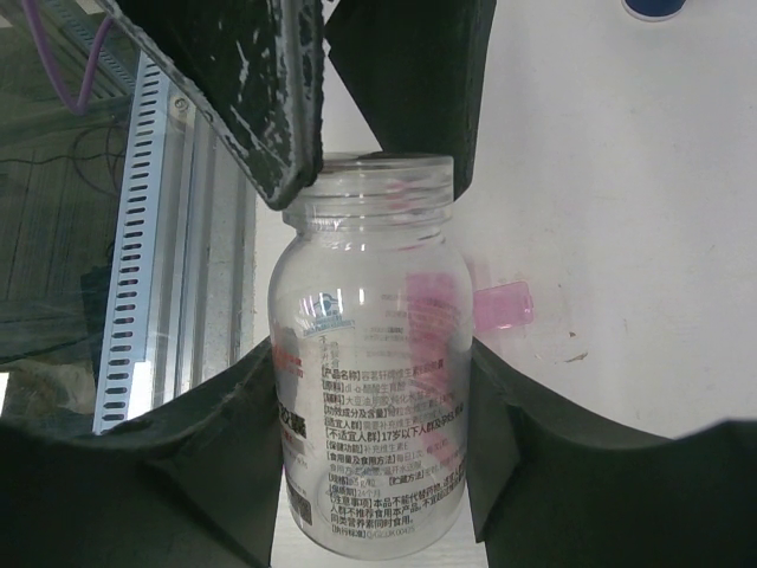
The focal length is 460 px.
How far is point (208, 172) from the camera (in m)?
0.40
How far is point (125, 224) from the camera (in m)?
0.40
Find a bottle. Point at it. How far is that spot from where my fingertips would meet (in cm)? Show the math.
Where the fingertips would meet: at (375, 342), depth ≈ 14.9 cm
Bottle: at (371, 295), depth ≈ 9.4 cm
Ahead = object depth - fingertip depth = 9.4 - 14.9 = -5.5 cm
Right of the fingertips ≈ 0.0 cm
Down from the fingertips ≈ -1.6 cm
Distance = sqrt(ahead^2 + right^2 + down^2) = sqrt((-5.5)^2 + 0.0^2 + (-1.6)^2) = 5.7 cm
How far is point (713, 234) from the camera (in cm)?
32.1
